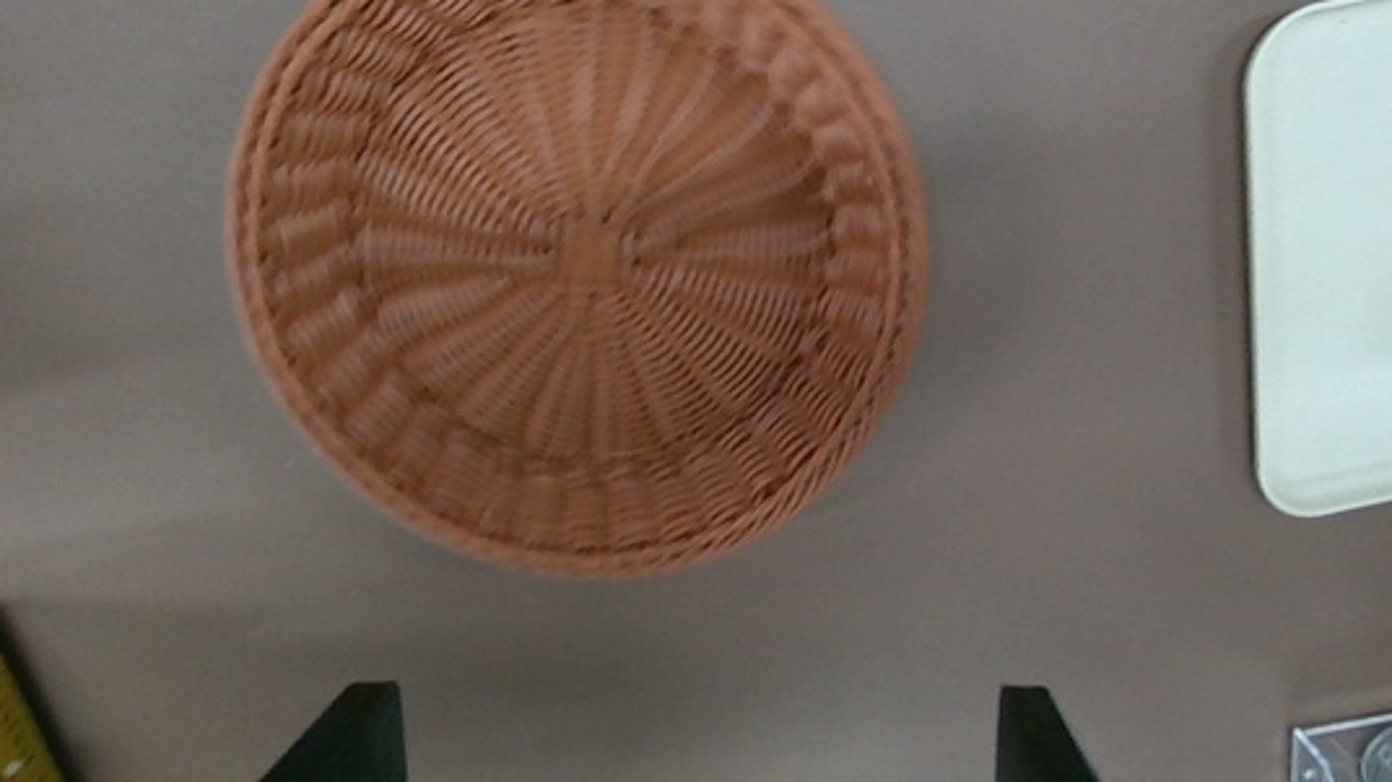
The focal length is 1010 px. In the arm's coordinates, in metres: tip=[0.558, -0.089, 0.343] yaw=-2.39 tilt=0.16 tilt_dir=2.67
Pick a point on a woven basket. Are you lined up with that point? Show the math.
Woven basket: pixel (577, 232)
Where the gripper would land: (715, 274)
Error right in the image ≈ -0.064 m
Error up in the image ≈ 0.021 m
Image right, in the arm's axes = (cos(yaw), sin(yaw)) = (cos(-2.39), sin(-2.39)) = (-0.731, -0.683)
Image up, in the arm's axes = (-sin(yaw), cos(yaw)) = (0.683, -0.731)
Move = error right * image right + error up * image up = -0.064 * (-0.731, -0.683) + 0.021 * (0.683, -0.731) = (0.061, 0.028) m
Target = tip + move = (0.558, -0.089) + (0.061, 0.028) = (0.619, -0.061) m
Length of the move = sqrt(0.061^2 + 0.028^2) = 0.067 m
Lined up (within 0.02 m)? 0.067 >= 0.02, so no
